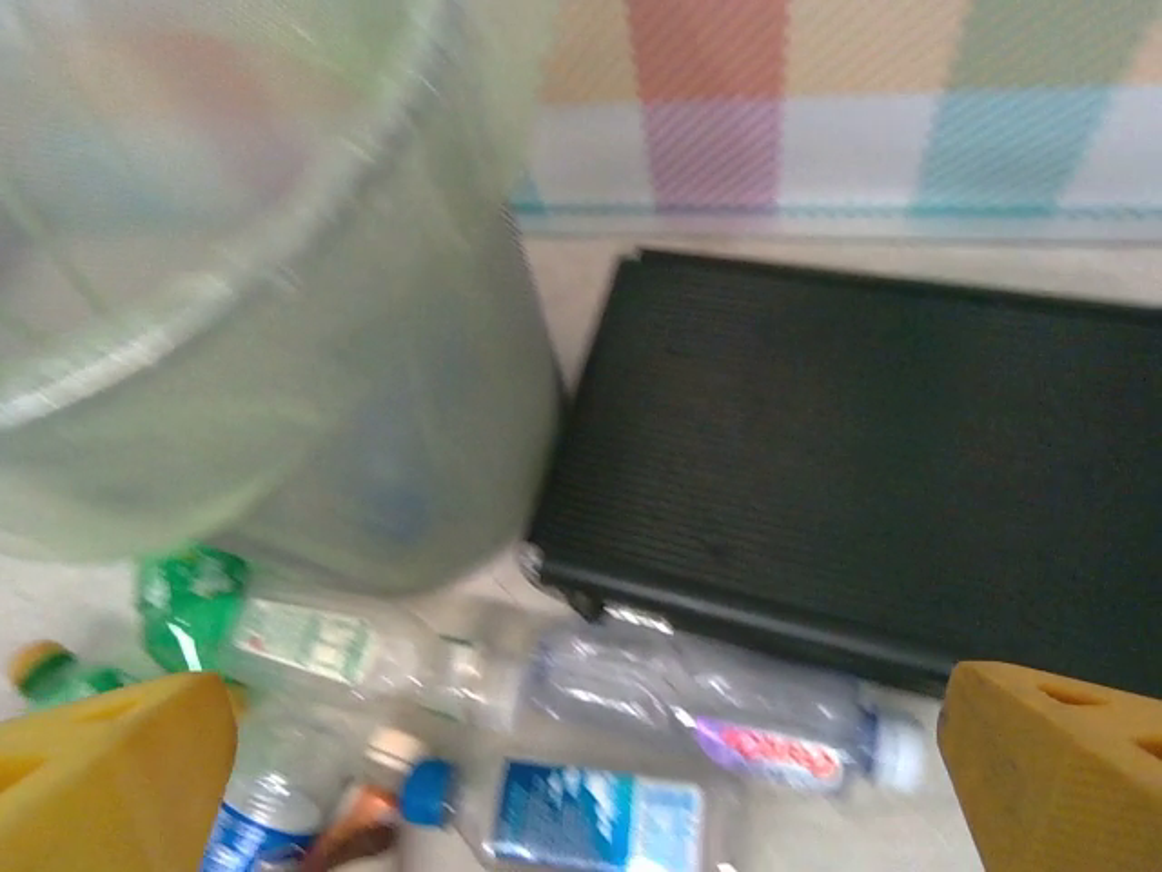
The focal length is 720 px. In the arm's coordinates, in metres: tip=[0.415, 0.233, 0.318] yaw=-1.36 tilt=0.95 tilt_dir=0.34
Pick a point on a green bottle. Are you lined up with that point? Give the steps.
Green bottle: pixel (191, 589)
Spot straight below the gripper: (685, 777)
Error right in the image ~ -0.266 m
Error up in the image ~ 0.097 m
Image right, in the arm's axes = (cos(yaw), sin(yaw)) = (cos(-1.36), sin(-1.36)) = (0.209, -0.978)
Image up, in the arm's axes = (-sin(yaw), cos(yaw)) = (0.978, 0.209)
Move = error right * image right + error up * image up = -0.266 * (0.209, -0.978) + 0.097 * (0.978, 0.209) = (0.039, 0.280) m
Goal = tip + move = (0.415, 0.233) + (0.039, 0.280) = (0.454, 0.513) m
Distance to move = sqrt(0.039**2 + 0.280**2) = 0.283 m
Lined up (within 0.02 m)? 0.283 >= 0.02, so no
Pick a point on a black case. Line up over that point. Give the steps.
Black case: pixel (890, 480)
Spot straight below the gripper: (685, 777)
Error right in the image ~ 0.106 m
Error up in the image ~ 0.124 m
Image right, in the arm's axes = (cos(yaw), sin(yaw)) = (cos(-1.36), sin(-1.36)) = (0.209, -0.978)
Image up, in the arm's axes = (-sin(yaw), cos(yaw)) = (0.978, 0.209)
Move = error right * image right + error up * image up = 0.106 * (0.209, -0.978) + 0.124 * (0.978, 0.209) = (0.143, -0.078) m
Goal = tip + move = (0.415, 0.233) + (0.143, -0.078) = (0.558, 0.155) m
Distance to move = sqrt(0.143**2 + (-0.078)**2) = 0.163 m
Already lined up (within 0.02 m)? 0.163 >= 0.02, so no
